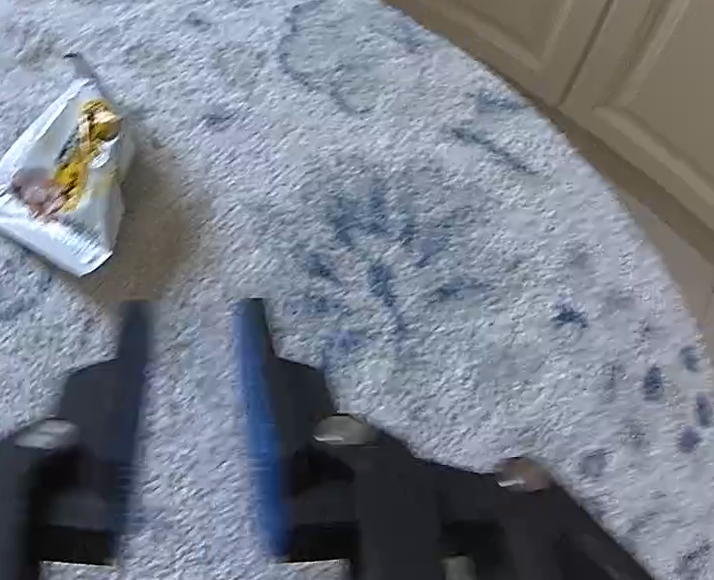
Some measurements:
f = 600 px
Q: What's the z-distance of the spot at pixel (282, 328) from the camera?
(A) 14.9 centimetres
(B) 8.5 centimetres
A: (A) 14.9 centimetres
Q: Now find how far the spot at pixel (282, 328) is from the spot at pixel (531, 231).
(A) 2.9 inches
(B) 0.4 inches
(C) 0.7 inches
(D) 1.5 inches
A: (A) 2.9 inches
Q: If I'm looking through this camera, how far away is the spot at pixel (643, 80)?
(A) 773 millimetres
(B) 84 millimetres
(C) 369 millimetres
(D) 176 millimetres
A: (A) 773 millimetres
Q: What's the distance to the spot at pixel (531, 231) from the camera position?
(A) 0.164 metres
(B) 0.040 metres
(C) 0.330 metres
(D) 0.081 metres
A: (A) 0.164 metres
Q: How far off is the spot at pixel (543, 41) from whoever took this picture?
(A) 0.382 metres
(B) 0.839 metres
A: (B) 0.839 metres
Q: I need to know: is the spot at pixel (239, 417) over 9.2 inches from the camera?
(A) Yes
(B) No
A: (B) No
